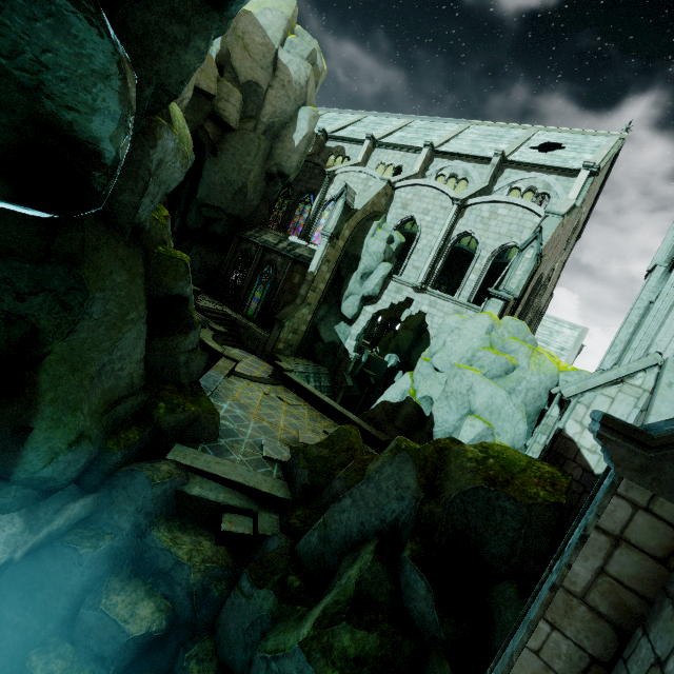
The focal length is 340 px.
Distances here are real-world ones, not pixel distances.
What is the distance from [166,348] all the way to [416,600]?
907 cm

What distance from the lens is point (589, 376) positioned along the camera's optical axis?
1261 cm

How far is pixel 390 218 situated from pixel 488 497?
23337mm

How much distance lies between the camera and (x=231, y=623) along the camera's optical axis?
6734 millimetres

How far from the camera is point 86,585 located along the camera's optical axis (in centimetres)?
708

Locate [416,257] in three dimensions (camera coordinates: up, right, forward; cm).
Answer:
(576, 576, 2442)

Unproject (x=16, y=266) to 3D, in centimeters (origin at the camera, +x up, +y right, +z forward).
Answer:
(134, -613, 644)

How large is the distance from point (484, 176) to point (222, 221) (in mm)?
20486

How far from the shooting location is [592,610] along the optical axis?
2.91 meters

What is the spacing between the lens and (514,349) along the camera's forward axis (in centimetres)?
1488

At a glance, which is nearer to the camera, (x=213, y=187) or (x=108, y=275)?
(x=108, y=275)

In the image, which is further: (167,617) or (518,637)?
(167,617)

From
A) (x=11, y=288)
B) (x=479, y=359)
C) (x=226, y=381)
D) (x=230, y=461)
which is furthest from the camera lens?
(x=226, y=381)

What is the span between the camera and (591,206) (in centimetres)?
2928

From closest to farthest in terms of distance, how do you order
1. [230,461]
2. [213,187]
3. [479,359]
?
[230,461]
[479,359]
[213,187]

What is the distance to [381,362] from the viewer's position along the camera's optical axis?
34.8 metres

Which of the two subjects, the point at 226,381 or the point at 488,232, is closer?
the point at 226,381

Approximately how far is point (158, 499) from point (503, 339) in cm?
1481

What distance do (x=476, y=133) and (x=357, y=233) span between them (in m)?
15.8

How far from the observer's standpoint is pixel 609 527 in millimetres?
2930

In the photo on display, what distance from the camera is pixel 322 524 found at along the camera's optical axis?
7195 mm

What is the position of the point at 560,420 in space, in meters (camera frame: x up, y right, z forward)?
(-1.84, 4.91, 7.39)

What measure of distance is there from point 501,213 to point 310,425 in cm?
1811
